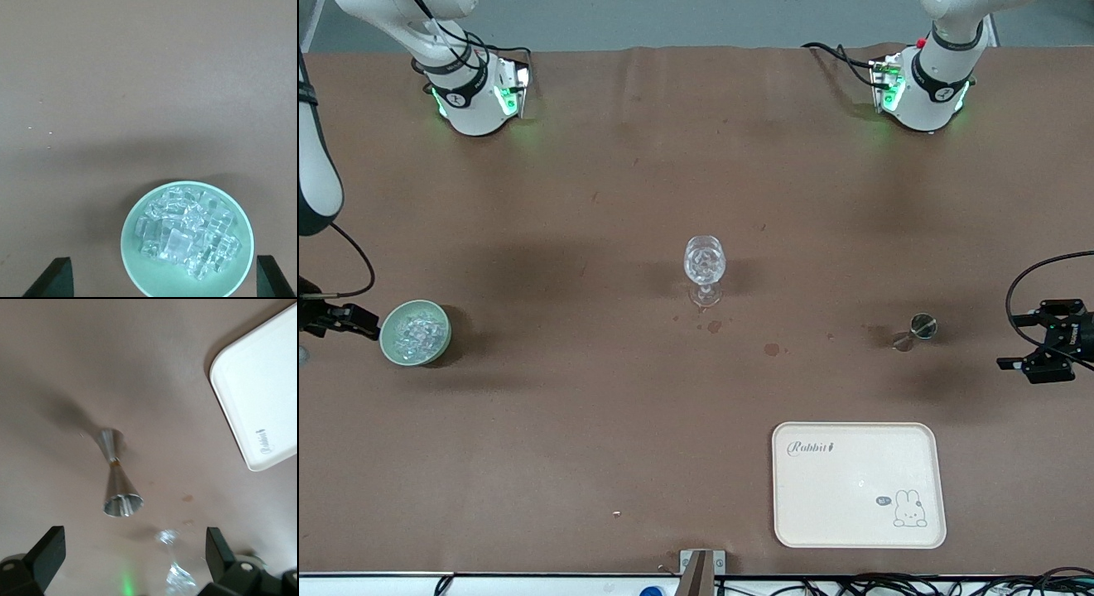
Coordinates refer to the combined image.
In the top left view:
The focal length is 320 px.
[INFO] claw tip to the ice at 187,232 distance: 0.194 m
